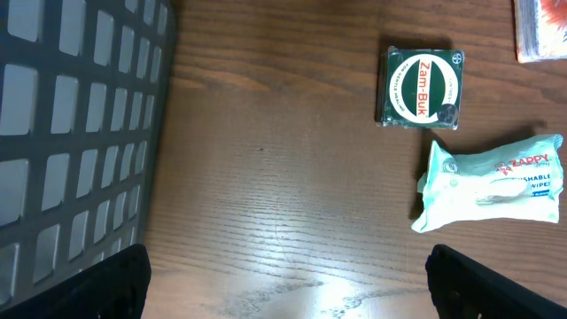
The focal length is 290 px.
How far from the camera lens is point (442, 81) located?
0.232 meters

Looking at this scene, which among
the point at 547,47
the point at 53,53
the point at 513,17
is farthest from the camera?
the point at 513,17

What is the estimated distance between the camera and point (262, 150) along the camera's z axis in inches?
10.65

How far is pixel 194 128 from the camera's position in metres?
0.273

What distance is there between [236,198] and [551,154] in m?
0.265

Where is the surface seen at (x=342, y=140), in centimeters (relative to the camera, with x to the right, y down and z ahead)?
(5.2, -1.8, 26.5)

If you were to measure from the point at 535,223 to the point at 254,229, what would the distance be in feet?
0.854

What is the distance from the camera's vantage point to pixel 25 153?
0.398 ft

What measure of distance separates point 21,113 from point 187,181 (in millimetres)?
167

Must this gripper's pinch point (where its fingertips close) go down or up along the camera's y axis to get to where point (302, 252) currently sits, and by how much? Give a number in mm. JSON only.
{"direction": "down", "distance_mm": 55}

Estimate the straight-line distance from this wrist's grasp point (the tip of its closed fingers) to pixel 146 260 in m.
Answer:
0.047

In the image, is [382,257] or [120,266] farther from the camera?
[382,257]

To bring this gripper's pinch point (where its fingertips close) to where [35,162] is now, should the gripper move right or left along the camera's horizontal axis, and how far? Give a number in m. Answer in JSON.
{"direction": "left", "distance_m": 0.111}

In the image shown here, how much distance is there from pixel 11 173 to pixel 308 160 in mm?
203

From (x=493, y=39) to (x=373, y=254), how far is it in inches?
8.65

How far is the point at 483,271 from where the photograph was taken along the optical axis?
0.237 ft

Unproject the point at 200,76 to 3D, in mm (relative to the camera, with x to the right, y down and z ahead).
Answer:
(-80, -78, 267)

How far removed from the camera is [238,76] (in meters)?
0.265

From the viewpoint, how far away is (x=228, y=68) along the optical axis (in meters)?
0.265

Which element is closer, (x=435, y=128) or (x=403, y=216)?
(x=435, y=128)

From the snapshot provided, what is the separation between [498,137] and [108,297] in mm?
304

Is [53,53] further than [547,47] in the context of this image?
No

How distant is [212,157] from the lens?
274mm

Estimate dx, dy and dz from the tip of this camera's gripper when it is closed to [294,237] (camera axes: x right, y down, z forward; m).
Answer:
(0.009, 0.040, 0.182)

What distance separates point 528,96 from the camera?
0.823ft

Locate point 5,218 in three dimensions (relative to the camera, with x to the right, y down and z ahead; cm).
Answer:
(-11.3, 2.4, 11.5)

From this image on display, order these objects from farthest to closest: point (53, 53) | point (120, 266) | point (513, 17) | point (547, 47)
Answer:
1. point (513, 17)
2. point (547, 47)
3. point (53, 53)
4. point (120, 266)
